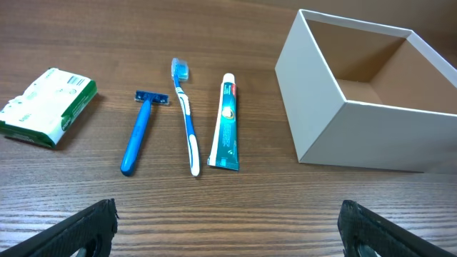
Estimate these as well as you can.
Is pulling the green packet at column 38, row 114 to the right in the photo a way to move it away from the toothpaste tube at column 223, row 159?

no

Scanning the picture right to left like Arabic text, which would you reach first, the green packet at column 38, row 114 or the toothpaste tube?

the toothpaste tube

If a banner gradually covered the image from the top down, which of the toothpaste tube or the green packet at column 38, row 114 would be hidden first?

the green packet

Scanning this photo from top to bottom, which of the toothpaste tube or the green packet at column 38, row 114 do you reach last?

the toothpaste tube

